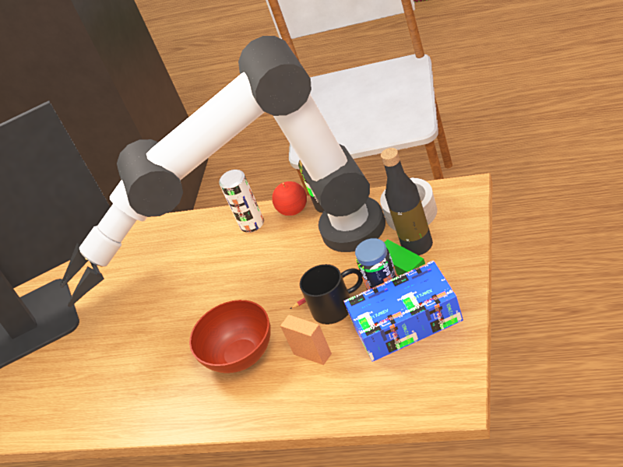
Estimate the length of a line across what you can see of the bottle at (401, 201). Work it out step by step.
True size: about 5.7 cm
Endpoints: (389, 206), (419, 196)
Size in pixels = sqrt((419 - 389)^2 + (206 - 196)^2) = 32 px
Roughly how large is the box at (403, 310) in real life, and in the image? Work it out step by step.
True size: about 17.7 cm
Endpoints: (356, 332), (451, 289)
Size in pixels = sqrt((451 - 356)^2 + (332 - 289)^2) = 104 px
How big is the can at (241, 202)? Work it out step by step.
True size: about 13.9 cm
Endpoints: (228, 171), (254, 231)
Size in pixels = sqrt((254 - 228)^2 + (231 - 171)^2) = 65 px
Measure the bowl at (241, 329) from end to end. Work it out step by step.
True size: about 14.9 cm
Endpoints: (197, 359), (266, 313)
Size in pixels = sqrt((266 - 197)^2 + (359 - 313)^2) = 83 px
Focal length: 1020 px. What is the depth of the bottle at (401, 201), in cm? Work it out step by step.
Depth = focal length * true size / size in pixels = 1020 * 5.7 / 32 = 181.7 cm
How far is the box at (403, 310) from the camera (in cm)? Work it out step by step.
Depth = focal length * true size / size in pixels = 1020 * 17.7 / 104 = 173.6 cm
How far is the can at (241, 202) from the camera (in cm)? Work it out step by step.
Depth = focal length * true size / size in pixels = 1020 * 13.9 / 65 = 218.1 cm
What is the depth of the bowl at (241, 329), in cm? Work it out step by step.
Depth = focal length * true size / size in pixels = 1020 * 14.9 / 83 = 183.1 cm
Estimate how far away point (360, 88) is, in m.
3.124
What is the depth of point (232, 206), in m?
2.047
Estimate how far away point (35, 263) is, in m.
2.006
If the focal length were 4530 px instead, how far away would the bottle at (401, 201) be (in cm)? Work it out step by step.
Depth = focal length * true size / size in pixels = 4530 * 5.7 / 32 = 806.9 cm
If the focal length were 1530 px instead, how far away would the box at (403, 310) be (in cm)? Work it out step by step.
Depth = focal length * true size / size in pixels = 1530 * 17.7 / 104 = 260.4 cm
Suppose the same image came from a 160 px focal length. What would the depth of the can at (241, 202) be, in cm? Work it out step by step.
Depth = focal length * true size / size in pixels = 160 * 13.9 / 65 = 34.2 cm
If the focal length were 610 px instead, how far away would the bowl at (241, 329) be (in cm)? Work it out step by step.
Depth = focal length * true size / size in pixels = 610 * 14.9 / 83 = 109.5 cm
